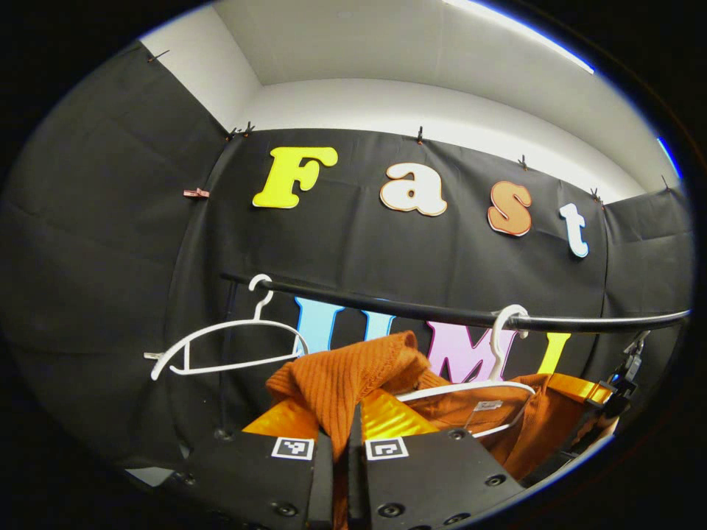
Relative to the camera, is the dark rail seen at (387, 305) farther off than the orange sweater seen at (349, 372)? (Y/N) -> Y
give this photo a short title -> gripper holding a knitted garment
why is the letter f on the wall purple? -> the f isn't purple, it's yellow.
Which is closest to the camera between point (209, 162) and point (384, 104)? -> point (209, 162)
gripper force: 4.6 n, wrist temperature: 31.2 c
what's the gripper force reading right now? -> 4.6 n
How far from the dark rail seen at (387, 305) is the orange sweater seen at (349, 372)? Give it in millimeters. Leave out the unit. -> 164
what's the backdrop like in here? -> black fabric is clipped up along the walls, with white wall and ceiling above it.
